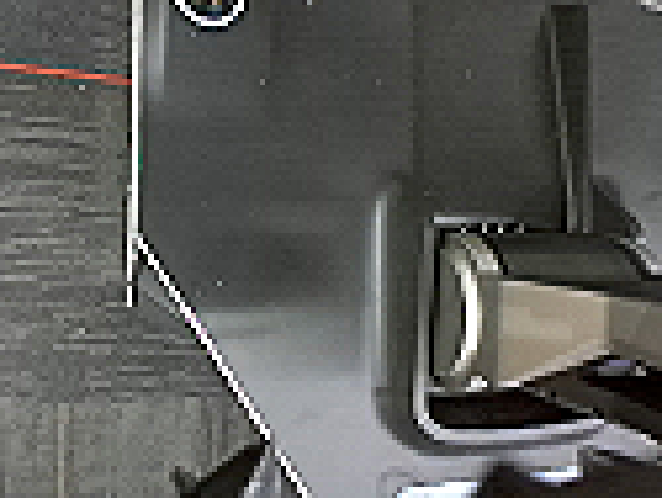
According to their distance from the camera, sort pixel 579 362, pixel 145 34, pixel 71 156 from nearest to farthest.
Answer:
pixel 579 362
pixel 145 34
pixel 71 156

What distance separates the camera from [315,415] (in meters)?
0.391

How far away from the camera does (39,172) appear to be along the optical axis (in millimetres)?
603

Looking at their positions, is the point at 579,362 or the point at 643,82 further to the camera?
the point at 643,82

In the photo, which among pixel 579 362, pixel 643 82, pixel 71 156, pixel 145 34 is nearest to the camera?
pixel 579 362

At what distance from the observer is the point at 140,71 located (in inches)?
14.45

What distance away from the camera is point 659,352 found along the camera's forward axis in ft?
0.777

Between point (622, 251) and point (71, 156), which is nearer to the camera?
point (622, 251)

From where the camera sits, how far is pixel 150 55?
36.7 cm

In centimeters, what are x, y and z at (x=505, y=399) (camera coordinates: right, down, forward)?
(17.1, 14.8, 45.7)

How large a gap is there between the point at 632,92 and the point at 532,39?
0.378 ft

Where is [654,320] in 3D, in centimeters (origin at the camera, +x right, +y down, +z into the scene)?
(16.6, 3.7, 23.9)

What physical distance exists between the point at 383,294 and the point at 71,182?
0.450m

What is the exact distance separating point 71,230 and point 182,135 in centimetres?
34.5

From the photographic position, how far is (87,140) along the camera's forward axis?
24.04 inches

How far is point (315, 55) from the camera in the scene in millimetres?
398

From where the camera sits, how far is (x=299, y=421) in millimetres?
388

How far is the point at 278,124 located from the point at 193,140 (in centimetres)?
6.8

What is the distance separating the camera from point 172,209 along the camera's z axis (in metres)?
0.371

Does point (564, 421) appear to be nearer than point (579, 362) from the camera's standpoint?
No

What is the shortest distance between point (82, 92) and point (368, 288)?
45.9cm

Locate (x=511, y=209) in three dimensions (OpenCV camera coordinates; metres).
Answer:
(0.179, -0.039, 0.470)

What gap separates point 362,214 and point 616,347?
0.215 metres
